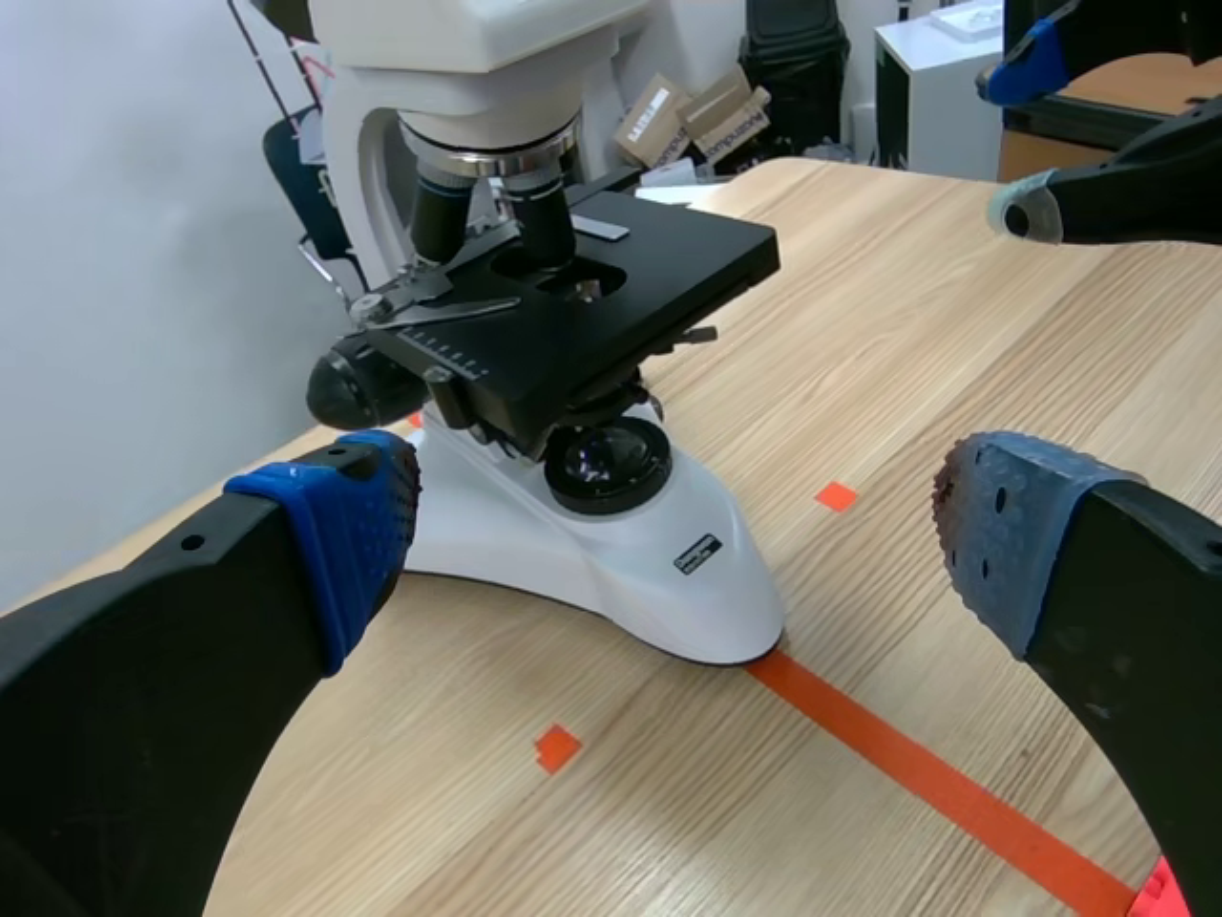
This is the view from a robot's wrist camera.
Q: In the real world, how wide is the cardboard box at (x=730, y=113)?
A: around 23cm
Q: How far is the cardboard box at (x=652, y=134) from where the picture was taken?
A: around 215cm
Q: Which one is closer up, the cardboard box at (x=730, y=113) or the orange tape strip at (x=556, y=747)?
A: the orange tape strip
